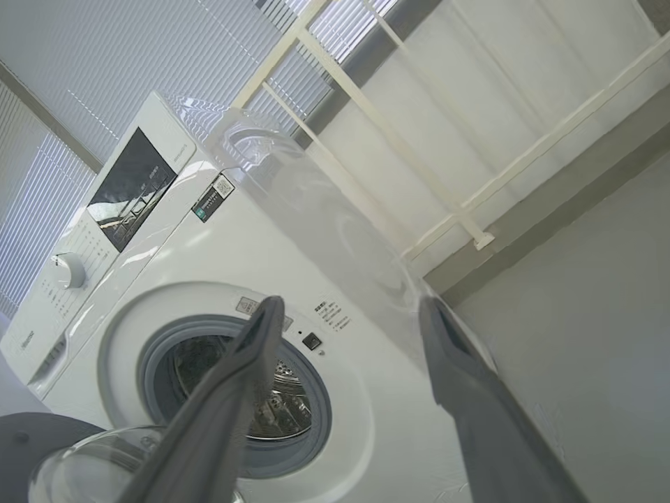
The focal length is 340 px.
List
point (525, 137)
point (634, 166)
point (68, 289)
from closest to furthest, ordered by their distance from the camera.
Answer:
point (68, 289) → point (634, 166) → point (525, 137)

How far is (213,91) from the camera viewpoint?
50.78 inches

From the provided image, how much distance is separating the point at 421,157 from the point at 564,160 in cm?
50.6

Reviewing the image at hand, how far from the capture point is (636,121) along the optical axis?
100.7 cm

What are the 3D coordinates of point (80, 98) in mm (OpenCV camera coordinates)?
(-1014, -607, 1356)

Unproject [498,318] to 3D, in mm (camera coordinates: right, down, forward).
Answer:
(456, 188, 965)

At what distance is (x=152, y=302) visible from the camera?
48.3 centimetres

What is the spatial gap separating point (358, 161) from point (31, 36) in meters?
1.38

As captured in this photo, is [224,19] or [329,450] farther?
[224,19]

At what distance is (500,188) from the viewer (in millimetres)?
1145

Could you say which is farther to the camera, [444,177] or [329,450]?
[444,177]

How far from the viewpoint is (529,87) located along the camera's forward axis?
1058mm

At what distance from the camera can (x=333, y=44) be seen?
3.605 ft

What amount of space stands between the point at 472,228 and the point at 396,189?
291 millimetres

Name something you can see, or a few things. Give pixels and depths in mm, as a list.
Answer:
- drum (295,408): 554 mm

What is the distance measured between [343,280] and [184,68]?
124.6 centimetres

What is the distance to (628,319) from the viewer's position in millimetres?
645

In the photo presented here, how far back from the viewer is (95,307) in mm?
503
